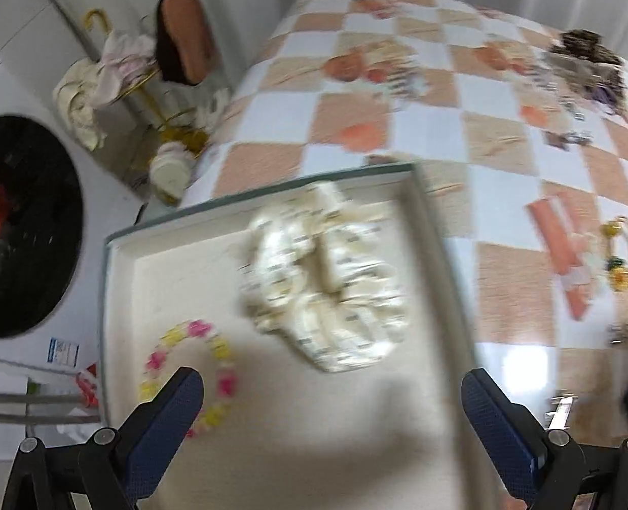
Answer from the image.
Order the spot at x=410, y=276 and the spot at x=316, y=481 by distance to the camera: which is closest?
the spot at x=316, y=481

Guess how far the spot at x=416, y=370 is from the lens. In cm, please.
approximately 15.9 centimeters

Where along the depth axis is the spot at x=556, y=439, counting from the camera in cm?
approximately 5.2 centimeters

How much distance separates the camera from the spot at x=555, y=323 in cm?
approximately 15.8 centimeters

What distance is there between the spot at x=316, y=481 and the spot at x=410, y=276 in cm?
approximately 13.3 centimeters

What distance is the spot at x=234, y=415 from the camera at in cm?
approximately 16.1 centimeters

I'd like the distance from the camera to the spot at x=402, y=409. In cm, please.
approximately 15.1 centimeters

